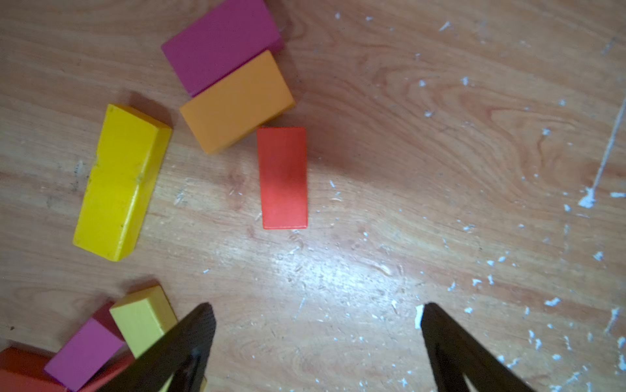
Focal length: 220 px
Roughly how far is the red block at pixel (x=283, y=177) from the magenta block at pixel (x=220, y=43) in the actual scene? Answer in a sentence.
Answer: It's about 75 millimeters.
How far should the jaws open to grab the red block at pixel (x=283, y=177)? Tell me briefly.
Answer: Somewhere near 29 millimeters.
What does the red block at pixel (x=283, y=177) measure lengthwise? Tell me briefly.
Answer: 58 millimeters.
wondering how long the orange block at pixel (x=236, y=101) is
Answer in a sentence.
Answer: It comes to about 60 millimeters.
Determine the distance from the long yellow bar at pixel (x=119, y=182) to the orange block at pixel (x=236, y=101). Tell me briefly.
Answer: About 86 millimeters.
Can you tell how far the magenta block at pixel (x=220, y=43) is from the camera? Tell me briefly.
Answer: Around 118 millimeters.
Where along the depth axis is the long yellow bar, counting from the camera? Tell me briefly.
Answer: 133 millimeters, roughly.
